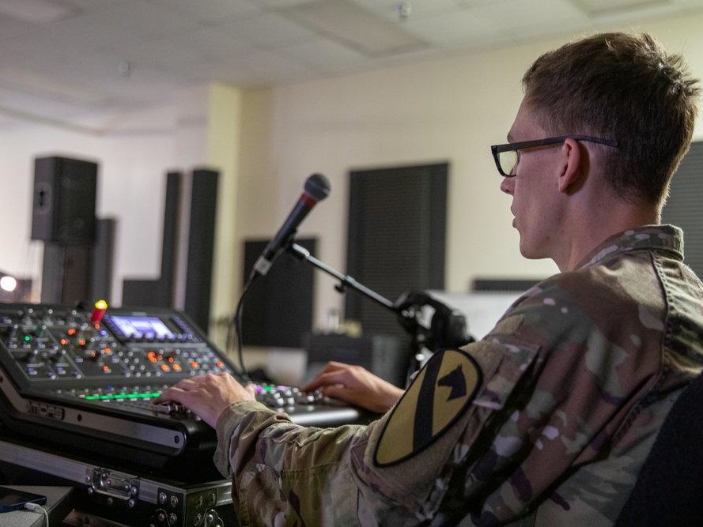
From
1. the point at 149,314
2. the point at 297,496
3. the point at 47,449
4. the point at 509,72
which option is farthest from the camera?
the point at 509,72

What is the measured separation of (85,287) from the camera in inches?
281

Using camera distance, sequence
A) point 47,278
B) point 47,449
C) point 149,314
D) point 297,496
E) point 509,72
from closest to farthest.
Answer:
point 297,496, point 47,449, point 149,314, point 509,72, point 47,278

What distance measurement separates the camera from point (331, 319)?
20.2ft

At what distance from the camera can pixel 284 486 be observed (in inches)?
38.2

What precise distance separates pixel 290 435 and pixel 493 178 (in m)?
4.80

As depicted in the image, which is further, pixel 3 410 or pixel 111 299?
pixel 111 299

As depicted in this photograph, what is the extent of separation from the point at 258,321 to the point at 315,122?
1.82 meters

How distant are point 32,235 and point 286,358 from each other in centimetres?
232

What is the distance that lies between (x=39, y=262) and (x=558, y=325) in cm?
874

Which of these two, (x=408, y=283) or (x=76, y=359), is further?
(x=408, y=283)

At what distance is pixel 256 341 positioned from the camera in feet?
22.3

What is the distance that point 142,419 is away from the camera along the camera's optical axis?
108 centimetres

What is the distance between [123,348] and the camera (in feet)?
4.86

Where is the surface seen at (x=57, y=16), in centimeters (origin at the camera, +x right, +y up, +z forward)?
(-207, 174, 540)

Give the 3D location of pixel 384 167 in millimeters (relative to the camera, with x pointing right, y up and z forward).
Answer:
(267, 769, 6139)

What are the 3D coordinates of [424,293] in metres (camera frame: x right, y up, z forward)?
(0.16, -0.07, 1.72)

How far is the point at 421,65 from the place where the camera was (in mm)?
6016

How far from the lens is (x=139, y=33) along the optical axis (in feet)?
18.6

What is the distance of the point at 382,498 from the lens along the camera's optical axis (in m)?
0.85

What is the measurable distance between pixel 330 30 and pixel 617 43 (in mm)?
4648

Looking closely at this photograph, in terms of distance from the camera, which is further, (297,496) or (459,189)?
(459,189)

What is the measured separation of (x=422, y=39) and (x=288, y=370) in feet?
9.74
